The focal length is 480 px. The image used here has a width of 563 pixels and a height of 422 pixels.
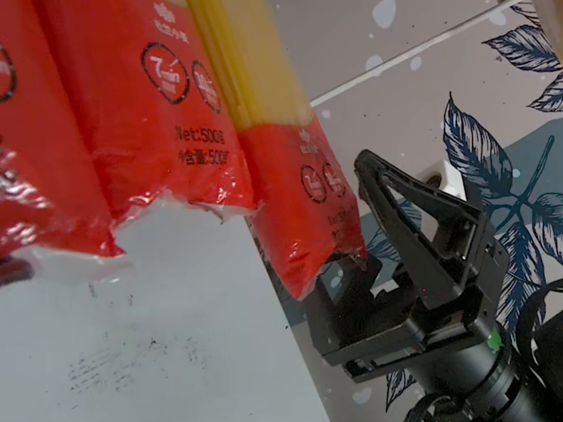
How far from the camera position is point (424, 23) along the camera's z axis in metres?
0.54

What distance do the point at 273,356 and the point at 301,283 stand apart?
0.999ft

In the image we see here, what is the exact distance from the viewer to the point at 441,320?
23.9 cm

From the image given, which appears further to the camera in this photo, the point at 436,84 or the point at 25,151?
the point at 436,84

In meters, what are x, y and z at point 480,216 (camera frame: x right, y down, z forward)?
(0.110, 0.003, 0.249)

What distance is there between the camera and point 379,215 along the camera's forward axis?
23.3 cm

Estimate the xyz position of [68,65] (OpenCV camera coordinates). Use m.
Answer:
(-0.058, -0.041, 0.164)

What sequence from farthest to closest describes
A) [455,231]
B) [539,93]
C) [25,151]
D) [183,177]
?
[539,93] > [455,231] > [183,177] > [25,151]

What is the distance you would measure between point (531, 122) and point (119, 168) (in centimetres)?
47.3

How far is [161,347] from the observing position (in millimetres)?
416

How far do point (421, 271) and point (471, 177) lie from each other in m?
0.35

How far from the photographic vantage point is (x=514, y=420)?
257mm

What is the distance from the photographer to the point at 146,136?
171mm

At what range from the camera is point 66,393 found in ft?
1.13

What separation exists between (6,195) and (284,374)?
443mm

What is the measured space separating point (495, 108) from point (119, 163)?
463mm

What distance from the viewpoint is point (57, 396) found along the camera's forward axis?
34.0 centimetres

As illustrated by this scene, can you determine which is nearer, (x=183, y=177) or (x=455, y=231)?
(x=183, y=177)

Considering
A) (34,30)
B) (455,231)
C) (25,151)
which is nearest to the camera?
(25,151)

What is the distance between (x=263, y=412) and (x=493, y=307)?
30.5cm

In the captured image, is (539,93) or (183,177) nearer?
(183,177)

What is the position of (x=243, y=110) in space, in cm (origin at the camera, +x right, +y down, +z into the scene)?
(-1.5, -4.5, 24.3)

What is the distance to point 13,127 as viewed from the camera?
13.4cm
